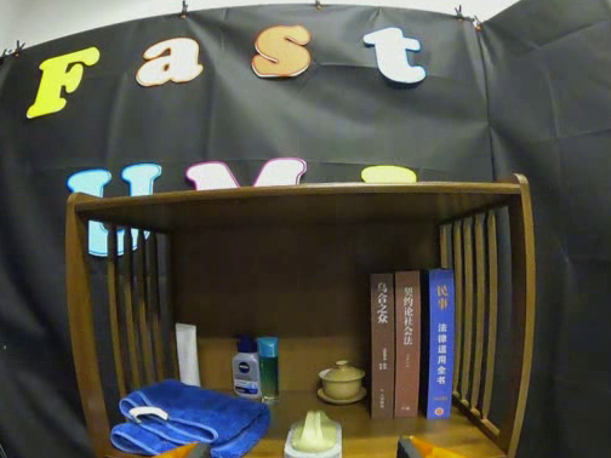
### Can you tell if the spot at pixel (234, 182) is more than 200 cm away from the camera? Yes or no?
No

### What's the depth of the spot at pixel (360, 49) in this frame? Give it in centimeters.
The z-distance from the camera to the spot at pixel (360, 49) is 130 cm.

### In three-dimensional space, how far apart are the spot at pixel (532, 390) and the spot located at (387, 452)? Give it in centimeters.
The Euclidean distance from the spot at pixel (532, 390) to the spot located at (387, 452) measures 79 cm.

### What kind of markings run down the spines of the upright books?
Chinese characters

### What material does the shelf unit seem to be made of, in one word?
Wood

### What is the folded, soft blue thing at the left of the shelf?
It is a blue towel.

